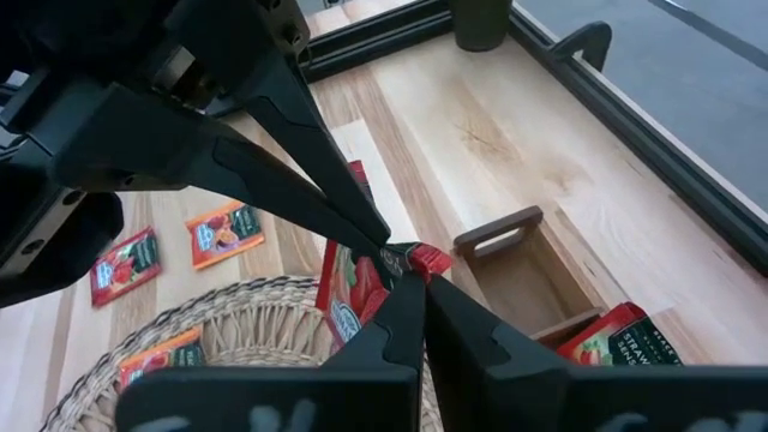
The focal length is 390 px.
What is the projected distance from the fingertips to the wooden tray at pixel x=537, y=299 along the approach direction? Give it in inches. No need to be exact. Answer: 7
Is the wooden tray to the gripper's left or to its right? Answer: right
